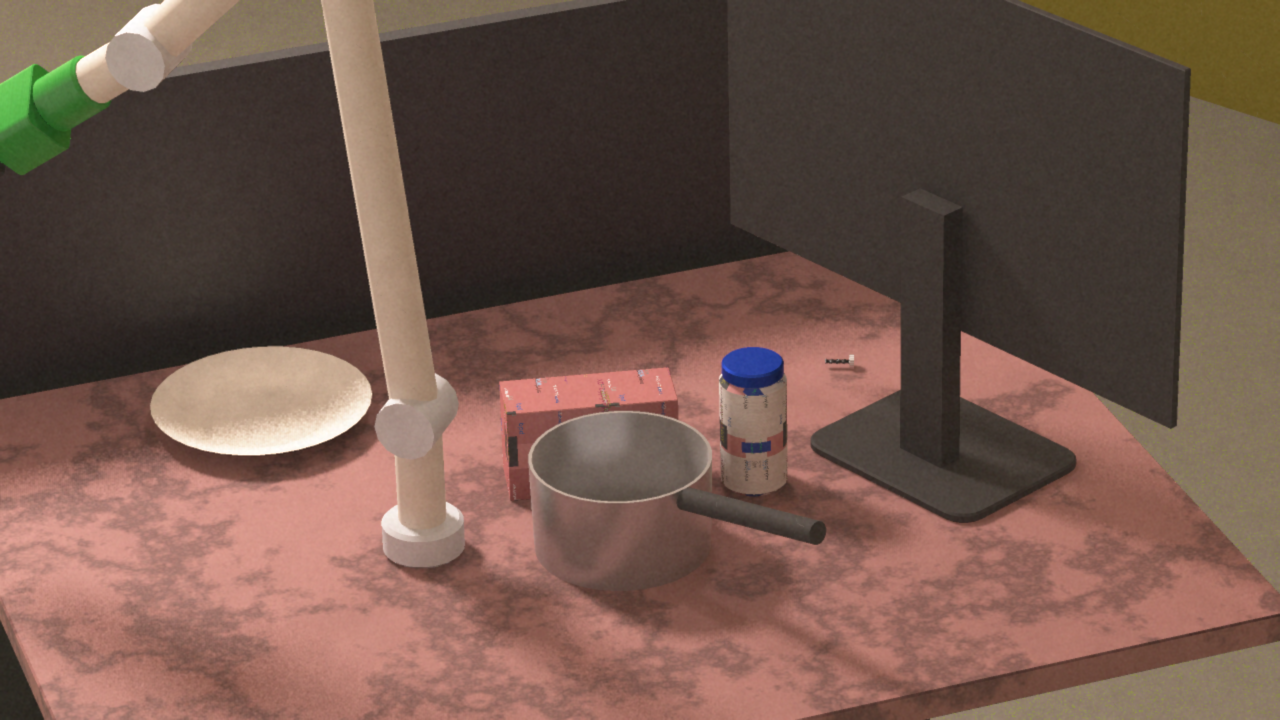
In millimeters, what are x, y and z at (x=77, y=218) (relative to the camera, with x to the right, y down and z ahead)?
(-555, -140, 4431)

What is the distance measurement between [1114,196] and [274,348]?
93.6 cm

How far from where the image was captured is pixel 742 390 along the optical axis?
13.780 feet

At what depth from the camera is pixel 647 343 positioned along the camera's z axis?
178.24 inches

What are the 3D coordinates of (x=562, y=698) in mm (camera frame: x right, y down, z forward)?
(-68, 298, 3958)

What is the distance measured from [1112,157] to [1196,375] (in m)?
2.207

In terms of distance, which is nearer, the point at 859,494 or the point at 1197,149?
the point at 859,494

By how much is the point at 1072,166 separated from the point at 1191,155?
2.761 meters

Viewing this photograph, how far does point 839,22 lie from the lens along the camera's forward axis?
13.784 feet

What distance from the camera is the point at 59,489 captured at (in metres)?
4.299

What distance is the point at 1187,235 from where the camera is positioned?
6.524m

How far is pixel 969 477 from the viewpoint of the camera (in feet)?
13.972

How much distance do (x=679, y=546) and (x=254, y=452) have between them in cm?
46.2

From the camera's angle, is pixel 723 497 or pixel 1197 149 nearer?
pixel 723 497

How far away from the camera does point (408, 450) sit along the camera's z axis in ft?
13.448

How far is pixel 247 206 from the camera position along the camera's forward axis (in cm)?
448.9

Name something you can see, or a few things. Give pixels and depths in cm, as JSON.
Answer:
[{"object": "pot", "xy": [634, 502], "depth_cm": 406.6}, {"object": "monitor", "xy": [970, 214], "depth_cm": 415.7}]

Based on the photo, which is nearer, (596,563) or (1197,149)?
(596,563)
